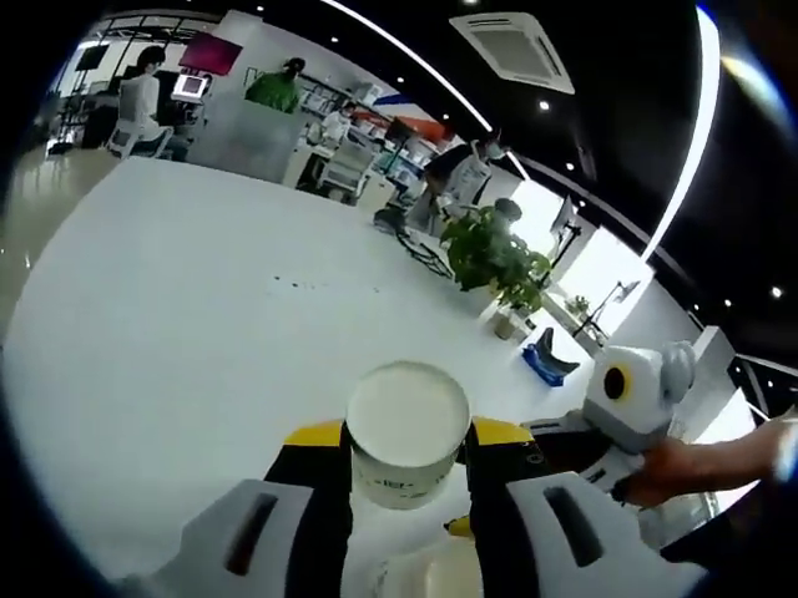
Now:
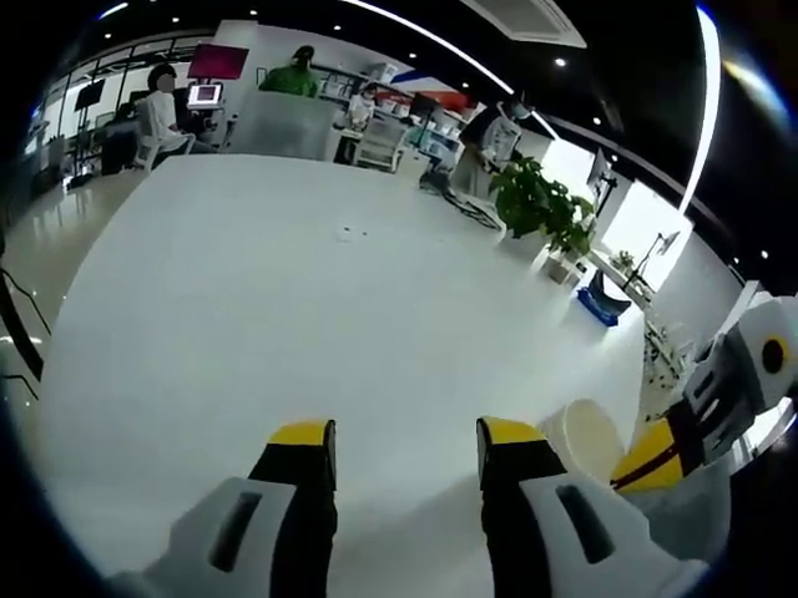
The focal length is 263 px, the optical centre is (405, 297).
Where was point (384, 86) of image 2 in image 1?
[366, 107]
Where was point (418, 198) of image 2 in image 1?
[369, 237]
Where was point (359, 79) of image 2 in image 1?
[343, 95]
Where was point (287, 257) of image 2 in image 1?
[211, 309]
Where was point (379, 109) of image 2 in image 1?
[356, 128]
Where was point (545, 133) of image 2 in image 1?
[516, 173]
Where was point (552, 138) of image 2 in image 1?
[523, 179]
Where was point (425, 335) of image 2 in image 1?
[340, 413]
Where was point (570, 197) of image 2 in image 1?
[528, 252]
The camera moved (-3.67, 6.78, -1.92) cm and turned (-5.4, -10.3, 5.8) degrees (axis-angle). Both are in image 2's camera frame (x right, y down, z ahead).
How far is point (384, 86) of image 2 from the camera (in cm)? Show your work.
Match in image 1: (366, 107)
Lens distortion: too large to triangulate
Estimated depth ≈ 399.0 cm
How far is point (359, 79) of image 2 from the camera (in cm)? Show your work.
Match in image 1: (343, 95)
Lens distortion: too large to triangulate
Estimated depth ≈ 371.9 cm
